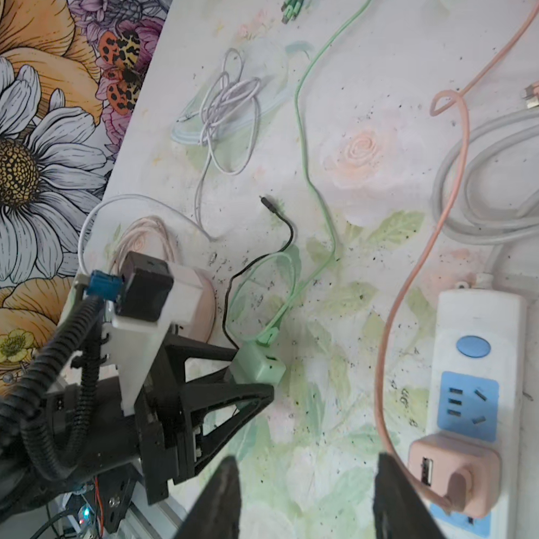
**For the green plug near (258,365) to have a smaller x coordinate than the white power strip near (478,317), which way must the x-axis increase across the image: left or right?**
Right.

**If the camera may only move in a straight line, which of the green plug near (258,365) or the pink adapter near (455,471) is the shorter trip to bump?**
The pink adapter.

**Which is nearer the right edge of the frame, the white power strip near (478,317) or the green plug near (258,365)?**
The white power strip.

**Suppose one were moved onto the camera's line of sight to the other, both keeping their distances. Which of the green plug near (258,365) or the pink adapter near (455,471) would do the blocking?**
The pink adapter.

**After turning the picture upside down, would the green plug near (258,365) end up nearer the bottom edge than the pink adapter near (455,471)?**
Yes.

